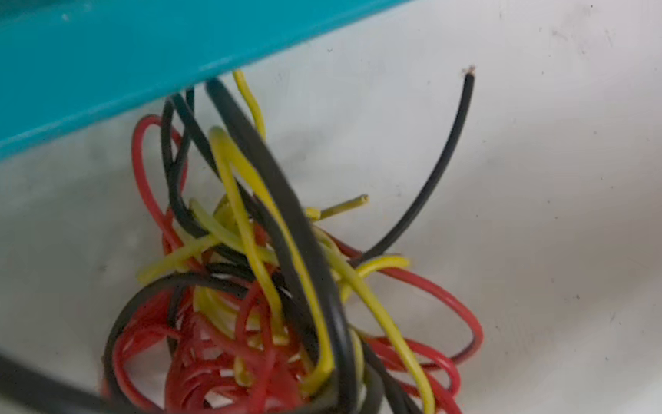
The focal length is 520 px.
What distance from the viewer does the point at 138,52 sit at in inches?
3.06

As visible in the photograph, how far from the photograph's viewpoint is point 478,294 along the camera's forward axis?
0.233 m

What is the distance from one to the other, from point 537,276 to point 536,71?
9.9 cm

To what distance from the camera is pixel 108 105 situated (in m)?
0.075

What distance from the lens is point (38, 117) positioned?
0.070 m

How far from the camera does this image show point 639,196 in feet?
0.965

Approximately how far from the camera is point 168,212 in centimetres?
17.5

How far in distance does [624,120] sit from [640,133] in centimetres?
1.4

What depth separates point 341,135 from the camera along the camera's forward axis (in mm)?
214

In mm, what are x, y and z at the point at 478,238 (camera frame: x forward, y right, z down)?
(238, 66, 14)

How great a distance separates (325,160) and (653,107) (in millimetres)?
222

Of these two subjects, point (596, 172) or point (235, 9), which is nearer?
point (235, 9)

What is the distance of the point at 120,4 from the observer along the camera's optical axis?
77mm

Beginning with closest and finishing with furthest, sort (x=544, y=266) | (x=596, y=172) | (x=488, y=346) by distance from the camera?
(x=488, y=346), (x=544, y=266), (x=596, y=172)

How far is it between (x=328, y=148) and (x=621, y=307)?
0.180 metres

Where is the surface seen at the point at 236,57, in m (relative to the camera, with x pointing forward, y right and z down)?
(0.086, -0.016, -0.023)

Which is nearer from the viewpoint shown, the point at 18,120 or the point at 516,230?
the point at 18,120

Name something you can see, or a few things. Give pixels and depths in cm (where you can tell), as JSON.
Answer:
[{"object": "teal basket", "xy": [50, 95], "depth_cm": 7.1}, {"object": "cables", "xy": [290, 342]}]
